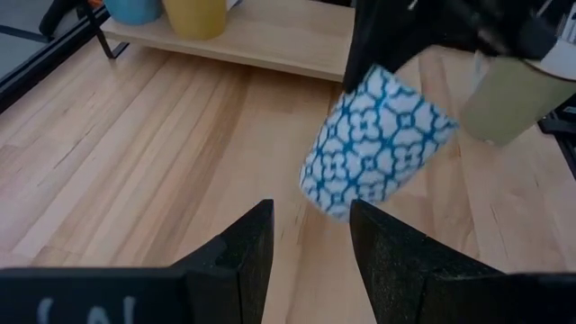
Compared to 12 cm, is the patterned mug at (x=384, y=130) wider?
No.

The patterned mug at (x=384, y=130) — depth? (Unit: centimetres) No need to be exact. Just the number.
19

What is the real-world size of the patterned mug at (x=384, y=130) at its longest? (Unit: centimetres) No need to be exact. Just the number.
11

